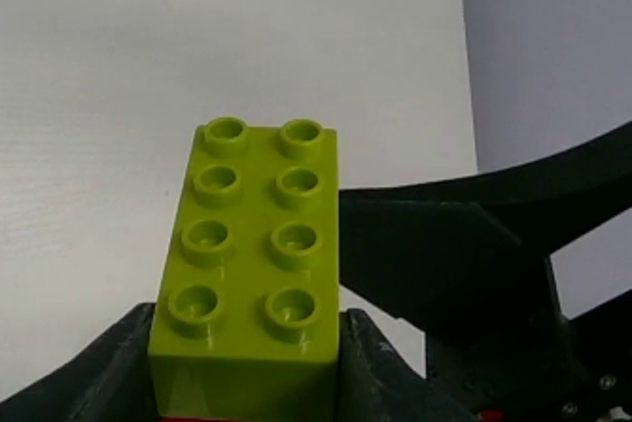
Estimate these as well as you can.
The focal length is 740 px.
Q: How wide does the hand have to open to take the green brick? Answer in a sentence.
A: In reality, the green brick is 1.2 in wide.
